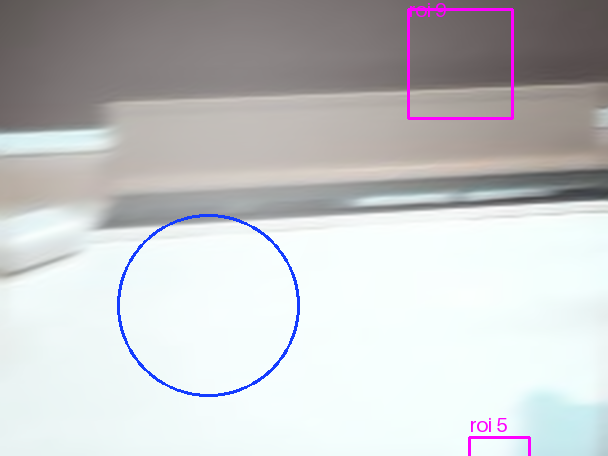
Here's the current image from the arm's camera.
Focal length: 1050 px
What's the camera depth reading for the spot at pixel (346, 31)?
78.8 cm
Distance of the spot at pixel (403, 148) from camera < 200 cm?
yes
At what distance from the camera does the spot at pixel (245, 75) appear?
80.0 cm
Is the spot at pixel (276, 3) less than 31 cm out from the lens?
no
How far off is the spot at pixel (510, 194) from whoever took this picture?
73.2 cm
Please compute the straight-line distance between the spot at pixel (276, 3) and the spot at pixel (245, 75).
6.1 cm
